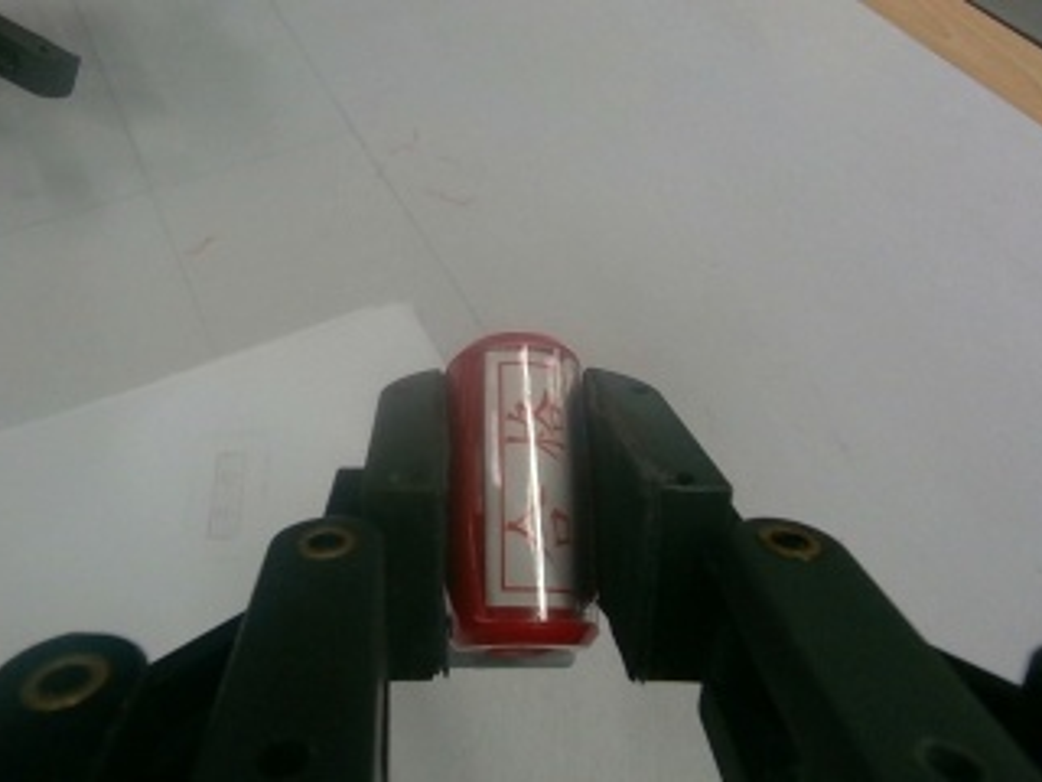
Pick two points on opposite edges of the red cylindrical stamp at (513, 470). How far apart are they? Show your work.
Physical size ~ 4.5 cm
Edge pixels: (505, 334), (525, 652)
Size in pixels = sqrt((525 - 505)**2 + (652 - 334)**2) = 319 px
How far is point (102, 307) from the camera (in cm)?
26.0
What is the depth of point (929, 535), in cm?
22.2
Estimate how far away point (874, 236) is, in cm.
29.2
